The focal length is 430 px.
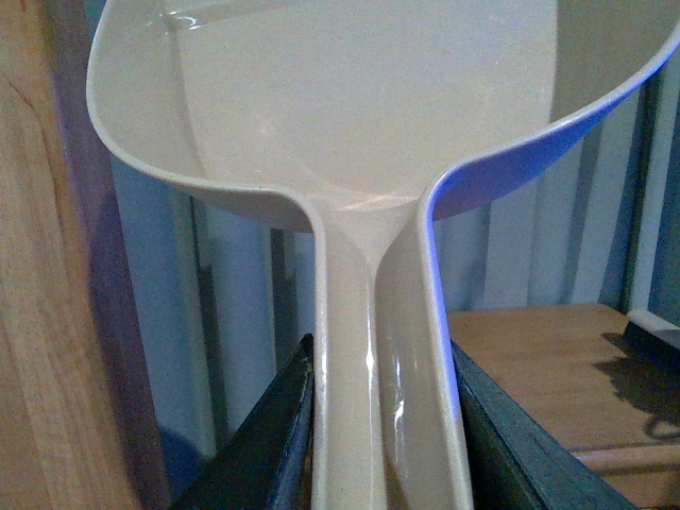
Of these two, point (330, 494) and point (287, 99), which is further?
point (287, 99)

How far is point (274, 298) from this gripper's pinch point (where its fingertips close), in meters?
0.663

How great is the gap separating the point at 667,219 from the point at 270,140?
84.5cm

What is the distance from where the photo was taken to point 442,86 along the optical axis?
0.604ft

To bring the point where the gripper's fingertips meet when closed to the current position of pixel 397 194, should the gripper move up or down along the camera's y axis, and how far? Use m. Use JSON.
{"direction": "up", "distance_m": 0.048}

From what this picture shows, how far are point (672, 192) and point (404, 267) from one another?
88.1 cm

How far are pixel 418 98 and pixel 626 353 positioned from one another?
0.659 metres

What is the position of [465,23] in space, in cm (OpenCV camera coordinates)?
(5.6, -10.6, 18.8)

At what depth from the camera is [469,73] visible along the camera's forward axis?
0.602 ft

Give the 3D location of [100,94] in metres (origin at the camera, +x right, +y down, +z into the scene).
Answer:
(-0.090, -0.063, 0.158)

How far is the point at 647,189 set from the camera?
2.441 ft

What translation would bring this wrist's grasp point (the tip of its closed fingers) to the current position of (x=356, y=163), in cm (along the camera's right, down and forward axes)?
(-0.2, -6.3, 8.1)

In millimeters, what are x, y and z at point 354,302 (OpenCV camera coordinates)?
(3, 9, 98)

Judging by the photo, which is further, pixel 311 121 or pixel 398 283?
pixel 311 121

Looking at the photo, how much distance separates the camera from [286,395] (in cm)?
7.6

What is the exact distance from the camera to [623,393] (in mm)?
547

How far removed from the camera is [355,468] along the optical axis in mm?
81

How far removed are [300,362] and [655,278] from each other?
93.8cm

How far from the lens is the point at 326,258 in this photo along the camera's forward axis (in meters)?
0.093

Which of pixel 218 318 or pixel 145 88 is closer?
pixel 145 88

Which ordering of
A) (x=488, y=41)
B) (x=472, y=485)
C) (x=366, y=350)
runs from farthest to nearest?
(x=488, y=41)
(x=366, y=350)
(x=472, y=485)

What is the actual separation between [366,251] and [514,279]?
29.46 inches

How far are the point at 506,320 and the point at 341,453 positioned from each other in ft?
2.484

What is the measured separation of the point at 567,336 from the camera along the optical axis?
2.326ft

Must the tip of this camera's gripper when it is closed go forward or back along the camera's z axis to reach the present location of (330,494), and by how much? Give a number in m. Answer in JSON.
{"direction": "back", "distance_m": 0.027}

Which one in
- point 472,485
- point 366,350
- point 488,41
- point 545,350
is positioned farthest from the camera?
point 545,350

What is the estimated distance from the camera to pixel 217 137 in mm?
201
